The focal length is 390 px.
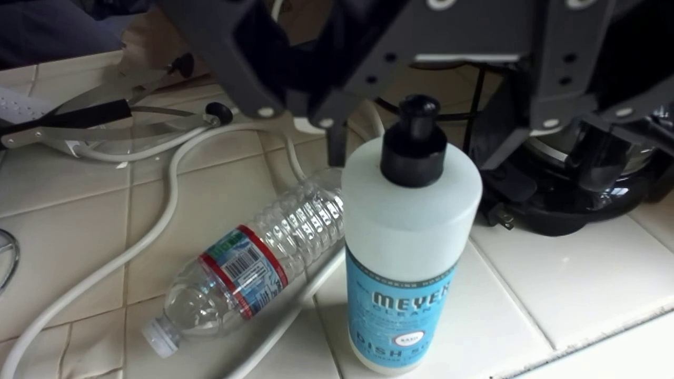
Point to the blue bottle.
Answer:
(403, 305)

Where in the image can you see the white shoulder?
(410, 216)

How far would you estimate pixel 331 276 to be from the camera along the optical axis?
258 mm

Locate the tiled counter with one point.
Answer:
(484, 337)

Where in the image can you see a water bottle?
[245,270]

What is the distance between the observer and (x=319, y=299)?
24.9 centimetres
